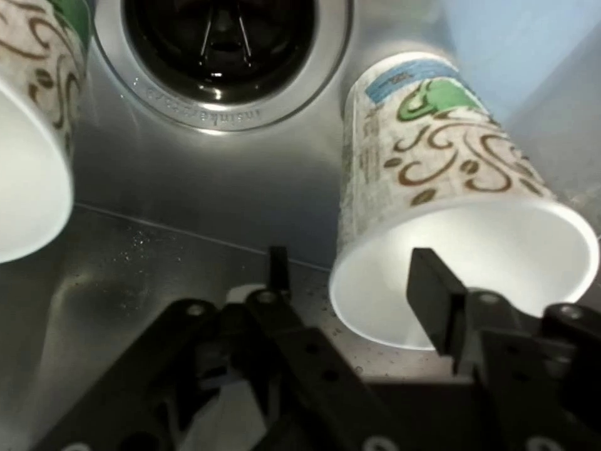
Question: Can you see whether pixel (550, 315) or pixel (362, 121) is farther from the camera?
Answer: pixel (362, 121)

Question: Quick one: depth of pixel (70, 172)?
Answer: 11.6 cm

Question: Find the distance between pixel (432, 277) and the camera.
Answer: 15.0 cm

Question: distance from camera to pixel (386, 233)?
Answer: 14.7 cm

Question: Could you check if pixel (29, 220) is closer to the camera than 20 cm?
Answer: yep

